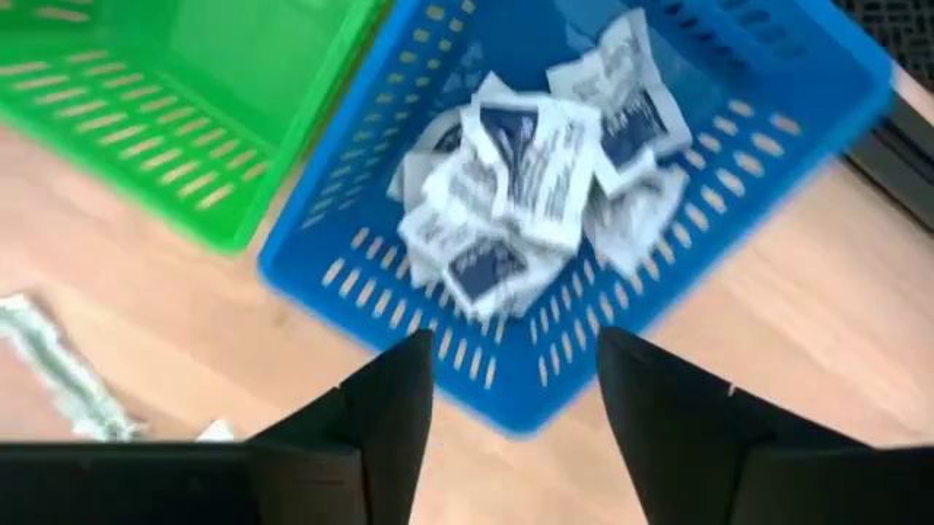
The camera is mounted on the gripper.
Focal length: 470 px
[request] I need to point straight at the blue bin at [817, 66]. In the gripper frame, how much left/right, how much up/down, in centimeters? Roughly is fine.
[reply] right by 8, up by 6
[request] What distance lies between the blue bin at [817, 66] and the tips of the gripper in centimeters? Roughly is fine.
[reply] 11
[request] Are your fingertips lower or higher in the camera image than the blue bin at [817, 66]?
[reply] lower
